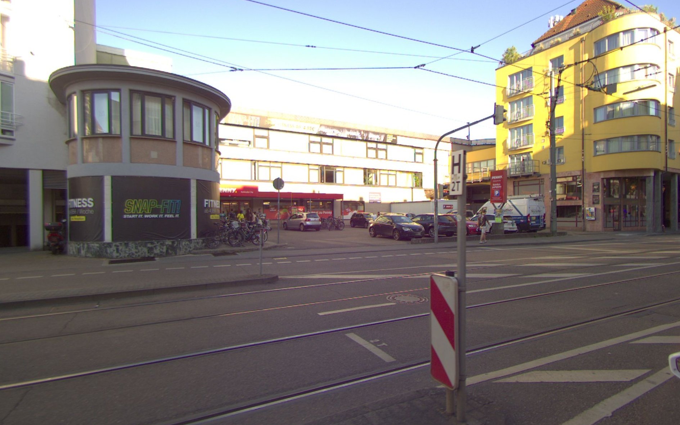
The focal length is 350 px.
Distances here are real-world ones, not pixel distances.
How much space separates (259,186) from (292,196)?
3394mm

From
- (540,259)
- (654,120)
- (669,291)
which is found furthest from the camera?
(654,120)

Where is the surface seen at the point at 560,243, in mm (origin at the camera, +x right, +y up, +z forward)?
(11228, -1505, 17956)

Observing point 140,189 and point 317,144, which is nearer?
point 140,189

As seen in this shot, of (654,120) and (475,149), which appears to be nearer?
(654,120)

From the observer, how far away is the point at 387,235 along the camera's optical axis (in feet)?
71.9

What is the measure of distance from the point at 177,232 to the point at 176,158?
2817 millimetres

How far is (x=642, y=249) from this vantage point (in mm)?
14325

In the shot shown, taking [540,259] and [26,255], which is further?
[26,255]

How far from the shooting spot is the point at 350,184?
38.9 m

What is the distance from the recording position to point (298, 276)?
8.87 m

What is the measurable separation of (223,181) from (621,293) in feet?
99.3

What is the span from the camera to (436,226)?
2137 centimetres

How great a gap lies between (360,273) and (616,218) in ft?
110

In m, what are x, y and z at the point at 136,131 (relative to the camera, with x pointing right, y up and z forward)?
(-7.75, 2.97, 13.57)

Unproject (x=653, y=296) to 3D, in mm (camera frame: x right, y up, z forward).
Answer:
(5789, -1482, 6501)

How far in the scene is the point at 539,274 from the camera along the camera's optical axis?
8.60 metres

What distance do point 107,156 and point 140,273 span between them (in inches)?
231

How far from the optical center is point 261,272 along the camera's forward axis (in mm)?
8824

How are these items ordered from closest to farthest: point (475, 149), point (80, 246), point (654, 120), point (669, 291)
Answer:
point (669, 291) → point (80, 246) → point (654, 120) → point (475, 149)

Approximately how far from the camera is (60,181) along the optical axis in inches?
633

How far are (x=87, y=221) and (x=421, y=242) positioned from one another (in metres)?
14.2

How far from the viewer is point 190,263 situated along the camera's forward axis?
11704 millimetres
